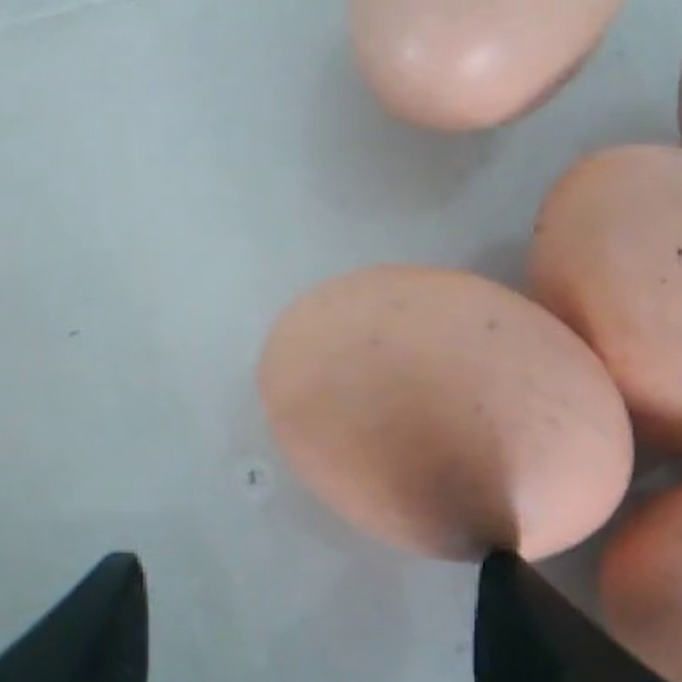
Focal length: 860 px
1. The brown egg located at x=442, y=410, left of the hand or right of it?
The brown egg located at x=442, y=410? right.
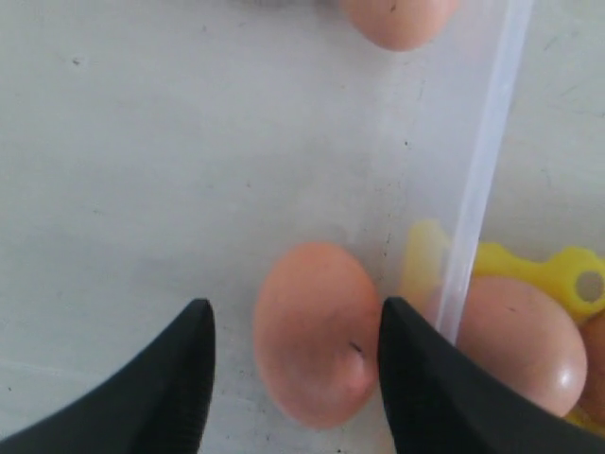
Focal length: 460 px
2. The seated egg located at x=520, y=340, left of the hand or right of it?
The seated egg located at x=520, y=340? right.
